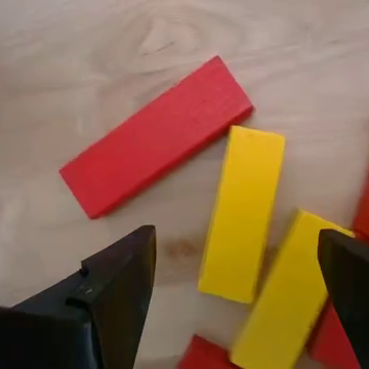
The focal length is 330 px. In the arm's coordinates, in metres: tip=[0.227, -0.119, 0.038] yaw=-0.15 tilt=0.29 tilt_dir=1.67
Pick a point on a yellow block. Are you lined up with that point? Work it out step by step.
Yellow block: pixel (243, 211)
Spot straight below the gripper: (238, 226)
Error right in the picture ≈ 0.002 m
Error up in the picture ≈ 0.006 m
Picture right, in the arm's axes = (cos(yaw), sin(yaw)) = (cos(-0.15), sin(-0.15)) = (0.989, -0.149)
Picture up, in the arm's axes = (-sin(yaw), cos(yaw)) = (0.149, 0.989)
Move = error right × picture right + error up × picture up = 0.002 × (0.989, -0.149) + 0.006 × (0.149, 0.989) = (0.003, 0.006) m
Goal = tip + move = (0.227, -0.119) + (0.003, 0.006) = (0.230, -0.113) m
Distance to move = √(0.003² + 0.006²) = 0.007 m
Lined up (within 0.02 m)? 0.007 < 0.02, so yes
